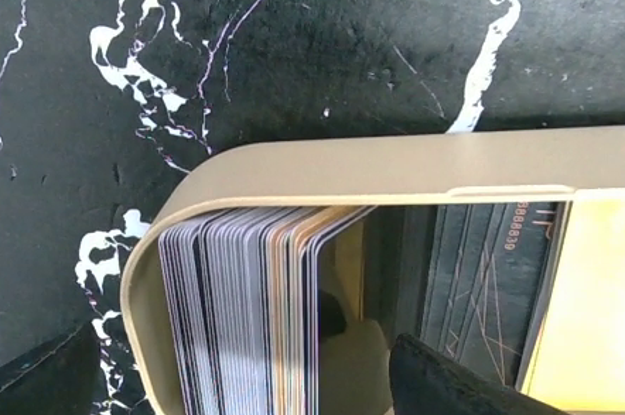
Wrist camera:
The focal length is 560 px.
Q1. How far does the TCP still need to travel forward to reach the level of the smooth tan oval tray at (618, 161)?
A1. 0.5 in

